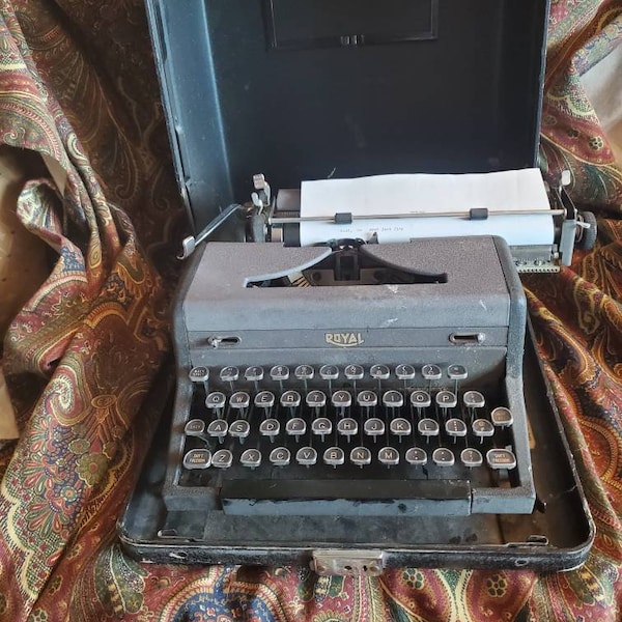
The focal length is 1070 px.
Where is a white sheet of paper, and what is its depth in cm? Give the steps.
Location: (429, 202)
Endpoints: (301, 208), (549, 206)
Size in the image = √((549 − 301)² + (208 − 206)²) = 248 px
Actual size ≈ 21.1 cm
Depth = focal length × actual size ÷ size in the image = 1070 × 21.1 ÷ 248 = 91.0 cm
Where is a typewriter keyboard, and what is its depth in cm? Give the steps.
Location: (346, 437)
Endpoints: (185, 437), (511, 441)
Size in the image = √((511 − 185)² + (441 − 437)²) = 326 px
Actual size ≈ 24.5 cm
Depth = focal length × actual size ÷ size in the image = 1070 × 24.5 ÷ 326 = 80.4 cm
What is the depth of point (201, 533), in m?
0.800
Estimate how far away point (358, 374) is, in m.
0.793
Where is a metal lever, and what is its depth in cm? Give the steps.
Location: (206, 231)
Endpoints: (177, 257), (238, 203)
Size in the image = √((238 − 177)² + (257 − 203)²) = 81 px
Actual size ≈ 6.7 cm
Depth = focal length × actual size ÷ size in the image = 1070 × 6.7 ÷ 81 = 88.5 cm
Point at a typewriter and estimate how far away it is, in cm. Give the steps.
Location: (350, 380)
Endpoints: (179, 387), (521, 377)
Size in the image = √((521 − 179)² + (387 − 377)²) = 342 px
Actual size ≈ 25.7 cm
Depth = focal length × actual size ÷ size in the image = 1070 × 25.7 ÷ 342 = 80.4 cm
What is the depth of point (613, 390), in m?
0.900
